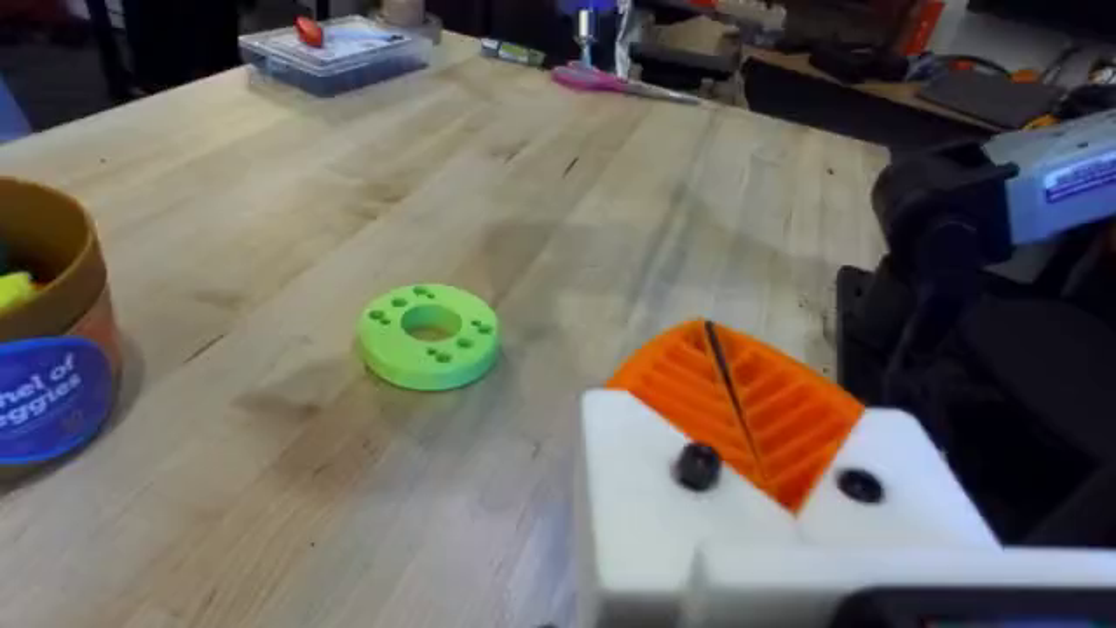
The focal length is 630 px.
Q: width of the lime-green disc, in inches?
A: 3.3 in
Q: How far back from the lens is the lime-green disc, in inches?
A: 16.6 in
